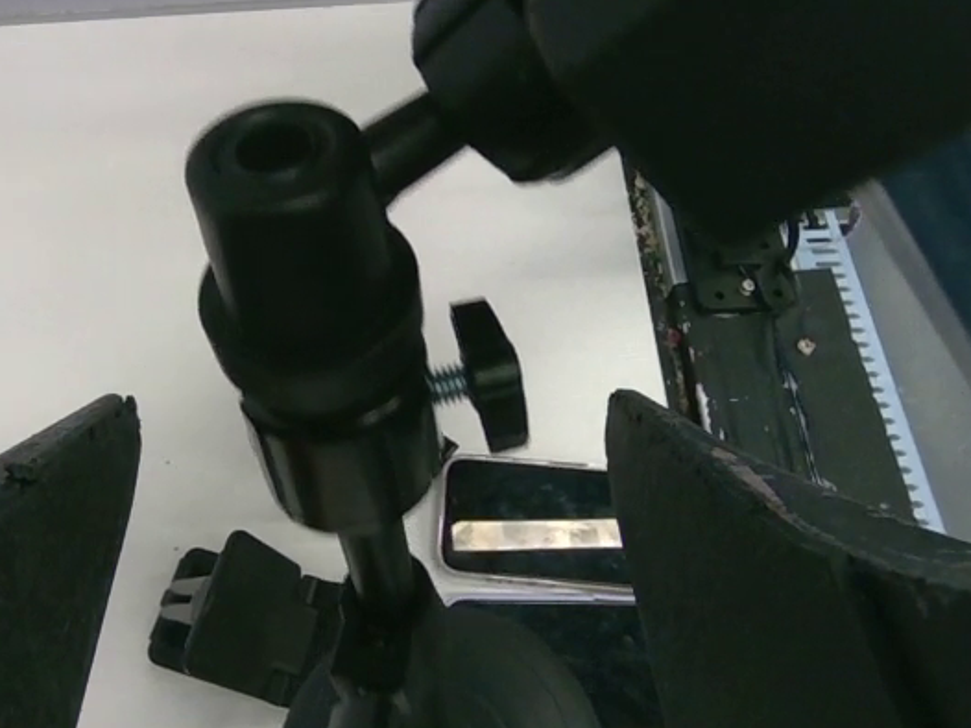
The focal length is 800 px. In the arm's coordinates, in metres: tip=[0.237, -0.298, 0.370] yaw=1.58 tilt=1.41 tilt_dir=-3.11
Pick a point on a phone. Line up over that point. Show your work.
Phone: at (527, 521)
Where the gripper would land: (445, 655)
Error right in the picture ≈ 0.053 m
Error up in the picture ≈ 0.075 m
Picture right, in the arm's axes = (cos(yaw), sin(yaw)) = (cos(1.58), sin(1.58)) = (-0.009, 1.000)
Picture up, in the arm's axes = (-sin(yaw), cos(yaw)) = (-1.000, -0.009)
Move = error right * picture right + error up * picture up = 0.053 * (-0.009, 1.000) + 0.075 * (-1.000, -0.009) = (-0.075, 0.052) m
New position = tip + move = (0.237, -0.298) + (-0.075, 0.052) = (0.162, -0.246) m
Length of the move = sqrt((-0.075)^2 + 0.052^2) = 0.091 m
Lined up already (within 0.02 m)? 0.091 >= 0.02, so no
